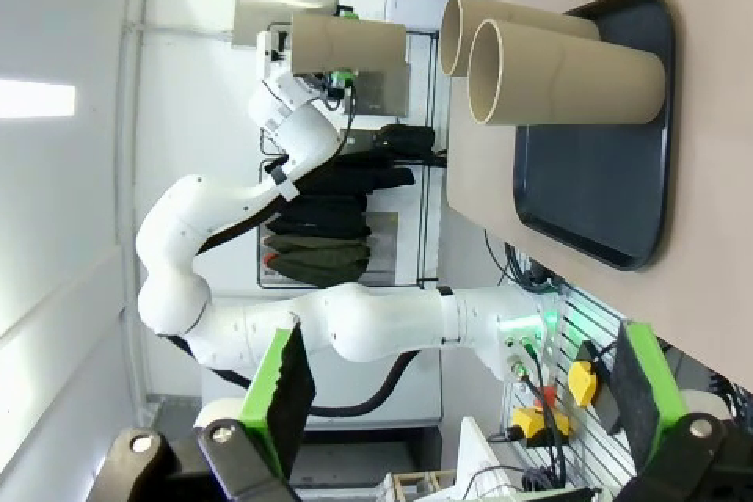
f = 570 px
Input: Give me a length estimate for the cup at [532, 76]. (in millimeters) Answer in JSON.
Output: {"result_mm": 170}
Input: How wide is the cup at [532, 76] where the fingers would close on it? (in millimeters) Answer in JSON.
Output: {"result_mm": 70}
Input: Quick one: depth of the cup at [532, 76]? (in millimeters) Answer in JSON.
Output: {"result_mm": 420}
